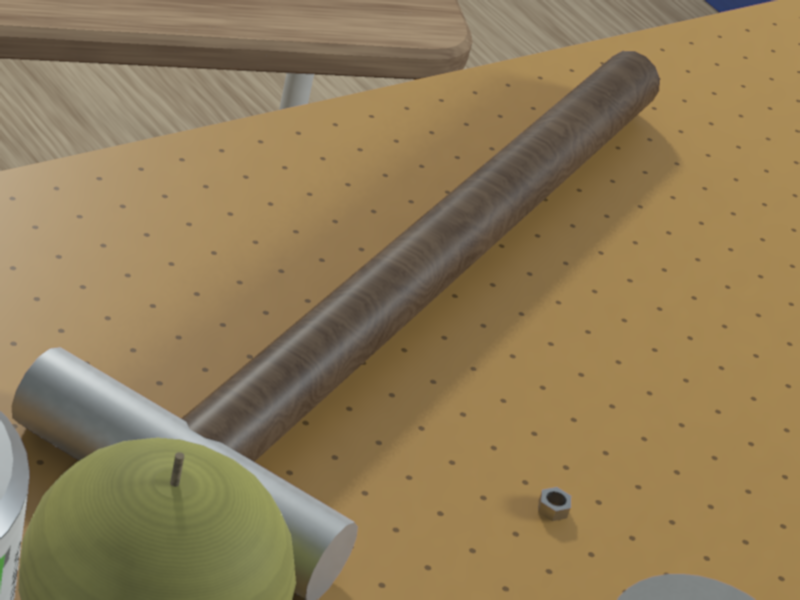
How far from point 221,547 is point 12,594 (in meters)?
0.062

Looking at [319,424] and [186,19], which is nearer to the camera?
[319,424]

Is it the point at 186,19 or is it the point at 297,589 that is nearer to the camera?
the point at 297,589

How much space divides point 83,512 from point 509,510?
171mm

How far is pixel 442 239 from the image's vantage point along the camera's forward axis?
28.58 inches

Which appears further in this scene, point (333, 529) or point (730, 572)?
point (730, 572)

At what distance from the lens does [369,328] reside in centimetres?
68.6

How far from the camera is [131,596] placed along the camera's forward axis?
20.81 inches

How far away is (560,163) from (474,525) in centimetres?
18.4

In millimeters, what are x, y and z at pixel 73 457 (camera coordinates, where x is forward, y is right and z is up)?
(642, -101, -49)

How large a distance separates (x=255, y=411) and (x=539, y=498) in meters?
0.098

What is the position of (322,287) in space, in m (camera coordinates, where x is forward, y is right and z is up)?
(0.732, -0.027, 0.004)

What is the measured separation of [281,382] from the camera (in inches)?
25.65

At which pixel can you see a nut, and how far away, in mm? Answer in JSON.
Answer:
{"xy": [555, 498], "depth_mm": 669}

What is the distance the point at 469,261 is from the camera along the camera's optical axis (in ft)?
2.420

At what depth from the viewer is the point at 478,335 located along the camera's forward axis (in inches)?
28.69

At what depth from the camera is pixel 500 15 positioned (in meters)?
2.629

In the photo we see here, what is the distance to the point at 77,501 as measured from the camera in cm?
54.3
